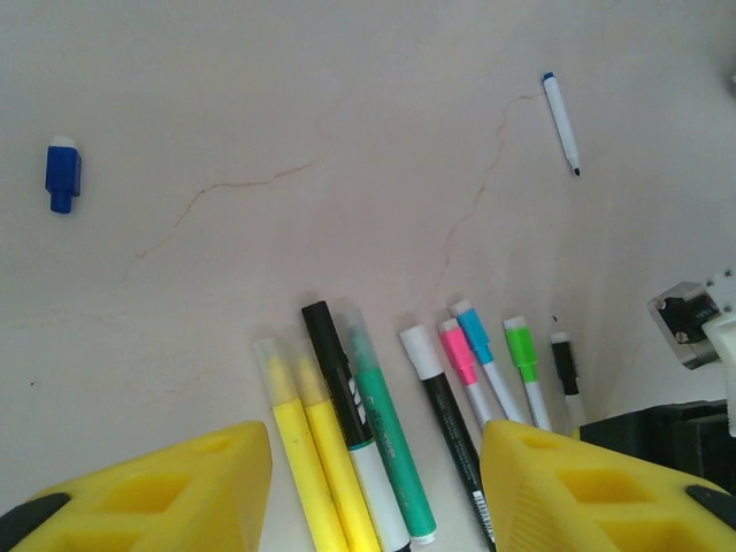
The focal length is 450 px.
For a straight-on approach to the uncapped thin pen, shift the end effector 14.9 centimeters right and 2.6 centimeters up.
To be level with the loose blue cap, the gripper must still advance 15.7 centimeters.
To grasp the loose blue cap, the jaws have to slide left.
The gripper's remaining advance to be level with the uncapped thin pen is 30.6 centimeters.
